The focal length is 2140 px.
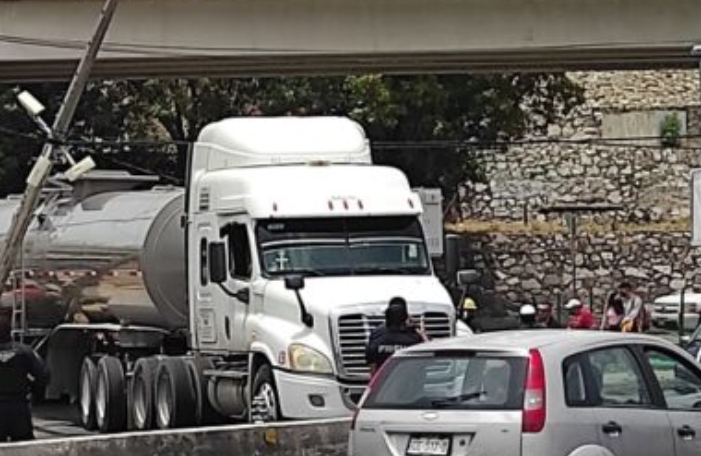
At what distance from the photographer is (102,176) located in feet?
111

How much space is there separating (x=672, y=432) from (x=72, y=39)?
33257 millimetres

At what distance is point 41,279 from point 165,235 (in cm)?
430

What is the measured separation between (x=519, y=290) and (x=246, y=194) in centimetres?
4530

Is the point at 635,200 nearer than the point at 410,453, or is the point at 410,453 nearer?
the point at 410,453

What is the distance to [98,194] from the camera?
33491mm

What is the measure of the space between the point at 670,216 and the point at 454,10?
1290 inches

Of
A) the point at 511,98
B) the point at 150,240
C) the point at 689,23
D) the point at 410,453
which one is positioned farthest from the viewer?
the point at 511,98

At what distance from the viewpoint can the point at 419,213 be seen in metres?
27.2

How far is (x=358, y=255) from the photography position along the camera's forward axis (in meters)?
26.5

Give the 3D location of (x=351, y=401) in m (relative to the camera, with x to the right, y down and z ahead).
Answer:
(0.01, 2.01, 24.84)

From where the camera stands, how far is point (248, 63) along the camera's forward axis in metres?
47.5

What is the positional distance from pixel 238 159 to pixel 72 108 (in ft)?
21.3

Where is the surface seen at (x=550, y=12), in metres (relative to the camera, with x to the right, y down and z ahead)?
(4.31, -4.65, 45.88)

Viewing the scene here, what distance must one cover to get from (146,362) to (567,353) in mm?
14727

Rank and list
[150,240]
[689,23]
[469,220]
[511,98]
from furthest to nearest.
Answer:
[469,220]
[511,98]
[689,23]
[150,240]

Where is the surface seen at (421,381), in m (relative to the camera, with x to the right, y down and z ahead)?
(0.49, 1.05, 14.69)

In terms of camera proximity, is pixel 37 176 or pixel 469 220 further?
pixel 469 220

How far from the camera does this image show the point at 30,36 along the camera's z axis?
46.6 m

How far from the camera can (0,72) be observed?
4814cm

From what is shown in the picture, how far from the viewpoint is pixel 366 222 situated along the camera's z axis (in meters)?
26.8

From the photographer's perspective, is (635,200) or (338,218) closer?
(338,218)

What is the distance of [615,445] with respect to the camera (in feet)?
46.9
